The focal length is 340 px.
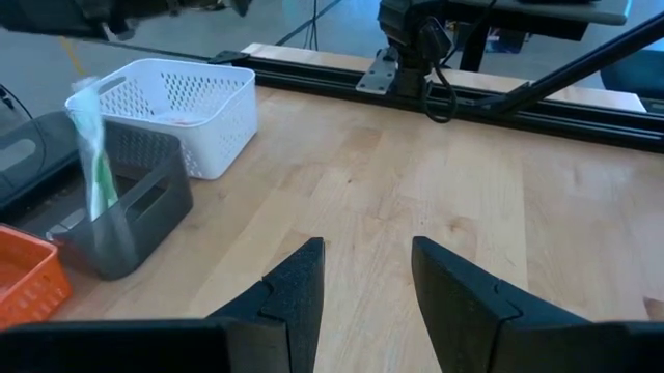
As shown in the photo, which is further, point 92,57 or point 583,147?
point 92,57

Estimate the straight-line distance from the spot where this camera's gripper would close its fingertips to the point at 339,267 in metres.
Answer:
0.219

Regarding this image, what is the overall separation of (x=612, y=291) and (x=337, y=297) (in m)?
0.246

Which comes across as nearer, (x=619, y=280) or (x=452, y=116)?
(x=619, y=280)

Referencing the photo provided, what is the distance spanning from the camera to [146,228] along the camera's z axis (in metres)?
0.317

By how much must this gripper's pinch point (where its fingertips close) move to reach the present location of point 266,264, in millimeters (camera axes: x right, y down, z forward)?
(-77, 53, 216)

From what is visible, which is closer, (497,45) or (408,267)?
(408,267)

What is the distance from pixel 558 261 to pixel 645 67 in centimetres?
184.0

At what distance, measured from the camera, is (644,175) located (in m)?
0.411

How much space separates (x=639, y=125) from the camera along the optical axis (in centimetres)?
46.5

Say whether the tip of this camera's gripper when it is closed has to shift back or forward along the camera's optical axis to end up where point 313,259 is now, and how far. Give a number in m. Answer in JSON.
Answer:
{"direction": "back", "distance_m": 0.022}

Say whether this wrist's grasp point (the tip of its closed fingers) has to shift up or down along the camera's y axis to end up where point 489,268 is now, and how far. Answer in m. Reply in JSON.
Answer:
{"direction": "down", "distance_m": 0.056}

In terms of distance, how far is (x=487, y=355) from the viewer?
0.063 metres

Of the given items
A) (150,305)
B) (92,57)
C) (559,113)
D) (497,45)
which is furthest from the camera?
(92,57)

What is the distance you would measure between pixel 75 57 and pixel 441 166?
11.984 feet

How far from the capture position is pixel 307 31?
327.3 centimetres

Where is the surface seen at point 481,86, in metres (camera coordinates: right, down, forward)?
(0.253, -0.178, 0.575)

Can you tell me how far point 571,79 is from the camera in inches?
16.90

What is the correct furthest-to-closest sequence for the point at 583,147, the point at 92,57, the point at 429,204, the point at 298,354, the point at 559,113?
the point at 92,57 → the point at 559,113 → the point at 583,147 → the point at 429,204 → the point at 298,354

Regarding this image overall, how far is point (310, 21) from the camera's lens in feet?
11.455

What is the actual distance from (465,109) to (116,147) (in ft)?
1.547

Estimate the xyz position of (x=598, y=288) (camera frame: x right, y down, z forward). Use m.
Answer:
(0.238, 0.089, 0.300)

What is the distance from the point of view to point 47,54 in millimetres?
2955

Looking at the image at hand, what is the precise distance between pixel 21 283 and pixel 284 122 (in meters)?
0.351

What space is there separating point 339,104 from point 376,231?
10.73 inches

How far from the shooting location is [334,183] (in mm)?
410

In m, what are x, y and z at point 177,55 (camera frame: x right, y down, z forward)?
(-1.365, -1.173, 2.904)
